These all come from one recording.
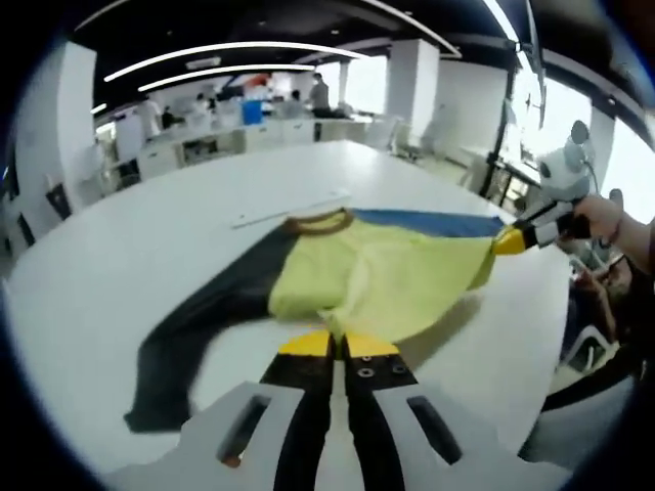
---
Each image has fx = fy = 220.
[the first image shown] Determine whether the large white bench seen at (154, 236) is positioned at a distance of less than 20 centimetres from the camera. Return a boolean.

False

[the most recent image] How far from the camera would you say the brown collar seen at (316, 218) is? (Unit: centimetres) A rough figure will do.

42

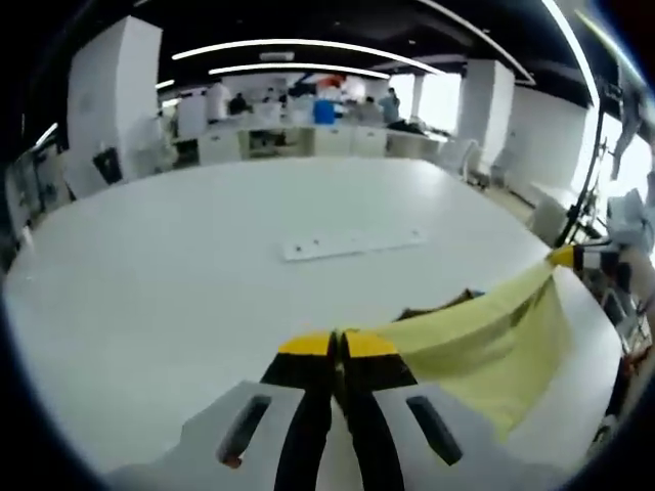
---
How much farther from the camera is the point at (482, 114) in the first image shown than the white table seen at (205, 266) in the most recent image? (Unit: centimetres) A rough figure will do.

284

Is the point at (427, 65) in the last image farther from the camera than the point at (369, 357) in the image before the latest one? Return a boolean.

True

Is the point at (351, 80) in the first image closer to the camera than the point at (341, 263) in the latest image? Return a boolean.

False

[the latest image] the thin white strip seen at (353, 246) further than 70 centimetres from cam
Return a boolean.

False

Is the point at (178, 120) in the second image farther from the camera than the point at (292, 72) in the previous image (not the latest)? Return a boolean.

False

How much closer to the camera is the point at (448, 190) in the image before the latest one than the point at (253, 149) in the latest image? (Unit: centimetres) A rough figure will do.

318

